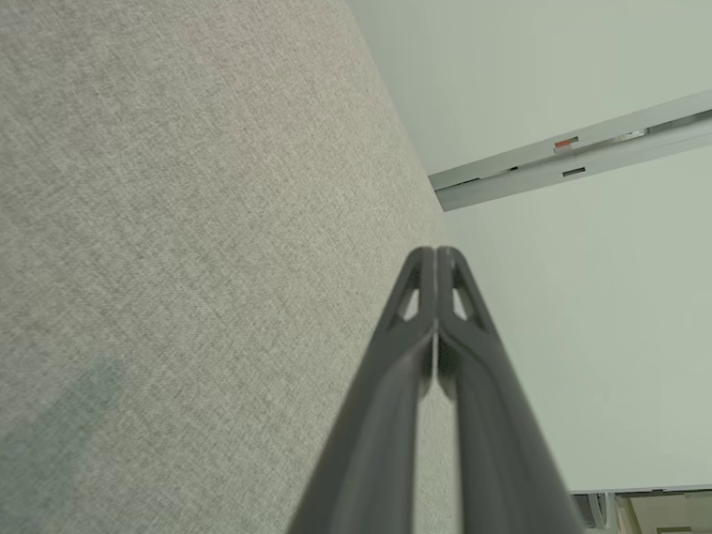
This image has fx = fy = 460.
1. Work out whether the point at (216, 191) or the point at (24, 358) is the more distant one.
The point at (216, 191).
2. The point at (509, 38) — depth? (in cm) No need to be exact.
Close to 57 centimetres.
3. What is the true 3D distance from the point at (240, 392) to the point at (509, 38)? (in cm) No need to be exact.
Just about 58 centimetres.
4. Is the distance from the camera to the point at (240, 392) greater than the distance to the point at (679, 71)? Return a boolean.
False
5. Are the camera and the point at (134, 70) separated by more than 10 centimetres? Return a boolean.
True
